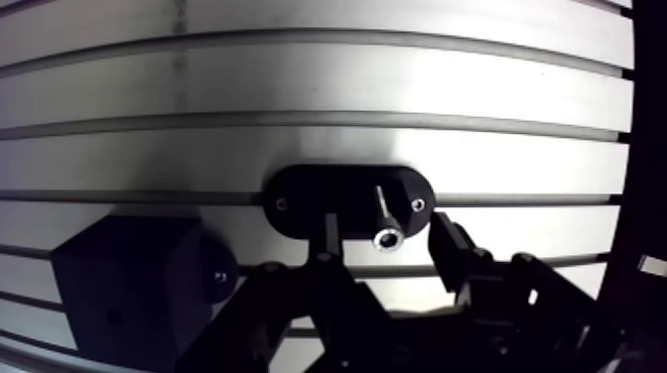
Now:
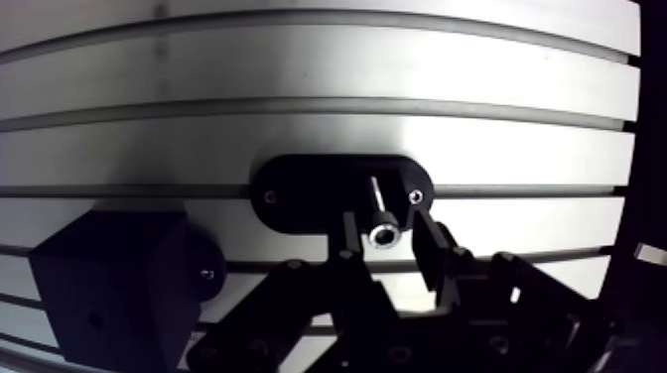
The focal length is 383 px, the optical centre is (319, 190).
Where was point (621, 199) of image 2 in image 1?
[617, 208]
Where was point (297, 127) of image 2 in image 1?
[306, 139]
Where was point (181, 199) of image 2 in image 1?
[195, 206]
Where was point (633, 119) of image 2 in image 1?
[627, 131]
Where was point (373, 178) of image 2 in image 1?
[378, 187]
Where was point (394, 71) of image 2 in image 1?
[398, 87]
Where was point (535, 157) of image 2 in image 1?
[532, 167]
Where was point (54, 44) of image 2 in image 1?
[75, 55]
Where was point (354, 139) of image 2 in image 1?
[361, 150]
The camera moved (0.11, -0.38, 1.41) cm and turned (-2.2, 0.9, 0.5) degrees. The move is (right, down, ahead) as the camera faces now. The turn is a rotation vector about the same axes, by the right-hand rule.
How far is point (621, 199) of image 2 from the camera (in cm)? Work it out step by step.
Same point in image 1: (617, 208)
Lens distortion: too large to triangulate
Depth by eye: about 22.6 cm
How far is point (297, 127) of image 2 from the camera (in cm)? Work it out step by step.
Same point in image 1: (306, 139)
Lens distortion: small
Without the rotation = (306, 139) rotated by (2.2, -0.9, -0.5) degrees = (299, 124)
Shift in y = 124 - 127 = -3 px, too small to triangulate
Depth by eye: about 21.1 cm
